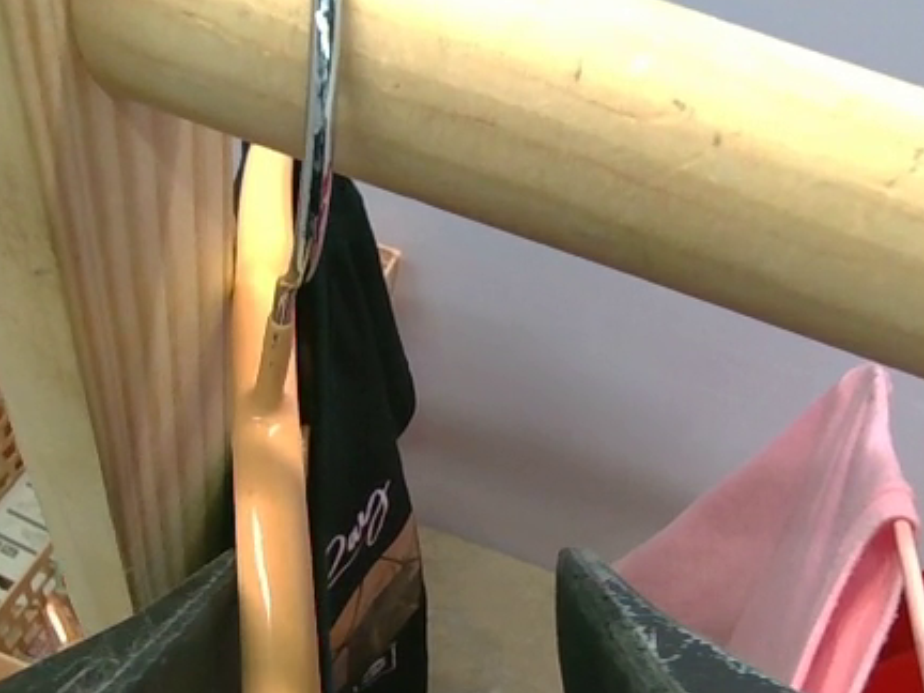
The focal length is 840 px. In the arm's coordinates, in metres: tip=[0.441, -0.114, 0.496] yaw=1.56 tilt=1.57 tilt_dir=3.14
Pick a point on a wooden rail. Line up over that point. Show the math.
Wooden rail: at (657, 140)
Going straight down, the gripper lands at: (407, 566)
Offset right in the picture ~ 0.011 m
Offset up in the picture ~ -0.008 m (as if seen from straight overhead; perspective puts the point's pixel above the landing spot)
Picture right, in the arm's axes = (cos(yaw), sin(yaw)) = (cos(1.56), sin(1.56)) = (0.011, 1.000)
Picture up, in the arm's axes = (-sin(yaw), cos(yaw)) = (-1.000, 0.011)
Move = offset right * picture right + offset up * picture up = 0.011 * (0.011, 1.000) + (-0.008) * (-1.000, 0.011) = (0.008, 0.011) m
Goal = tip + move = (0.441, -0.114) + (0.008, 0.011) = (0.449, -0.103) m
Length of the move = sqrt(0.008**2 + 0.011**2) = 0.014 m
Lined up to begin with (within 0.02 m)? 0.014 < 0.02, so yes
